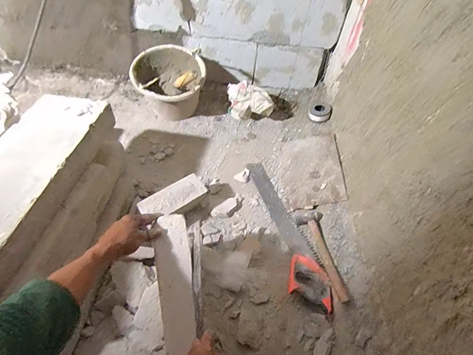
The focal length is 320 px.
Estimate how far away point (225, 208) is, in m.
1.018
